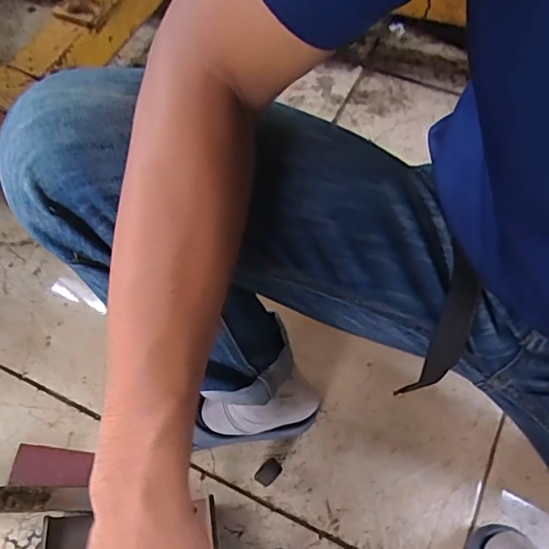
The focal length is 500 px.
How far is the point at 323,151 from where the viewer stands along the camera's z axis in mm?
359

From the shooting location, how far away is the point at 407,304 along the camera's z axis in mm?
400

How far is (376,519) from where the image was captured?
58.4 cm

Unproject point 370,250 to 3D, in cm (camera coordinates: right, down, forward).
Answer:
(7.0, -1.6, 37.9)

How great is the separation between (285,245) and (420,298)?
12.0 cm

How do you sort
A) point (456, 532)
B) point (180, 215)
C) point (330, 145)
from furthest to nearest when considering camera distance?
point (456, 532), point (330, 145), point (180, 215)

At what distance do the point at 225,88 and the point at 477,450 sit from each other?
0.573 metres

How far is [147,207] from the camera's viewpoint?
0.241m

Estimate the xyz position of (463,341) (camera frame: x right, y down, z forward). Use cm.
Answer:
(15.0, 5.5, 40.8)

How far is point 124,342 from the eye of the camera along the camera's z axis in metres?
0.244

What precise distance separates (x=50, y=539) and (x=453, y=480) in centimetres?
49.1

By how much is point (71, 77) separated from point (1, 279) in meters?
0.541

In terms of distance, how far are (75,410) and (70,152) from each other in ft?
1.487

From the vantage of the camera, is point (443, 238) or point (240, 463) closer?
point (443, 238)

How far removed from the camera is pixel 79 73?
0.290m

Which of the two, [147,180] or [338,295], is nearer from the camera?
[147,180]

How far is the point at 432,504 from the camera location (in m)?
0.595

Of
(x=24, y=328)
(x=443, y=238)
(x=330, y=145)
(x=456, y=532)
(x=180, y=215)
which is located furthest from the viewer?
(x=24, y=328)

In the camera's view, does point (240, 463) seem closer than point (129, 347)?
No

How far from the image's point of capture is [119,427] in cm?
24.0

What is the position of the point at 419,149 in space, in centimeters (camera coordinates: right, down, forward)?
(24.5, -20.8, 91.0)

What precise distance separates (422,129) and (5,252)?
2.396ft

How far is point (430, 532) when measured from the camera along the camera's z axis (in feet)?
1.894
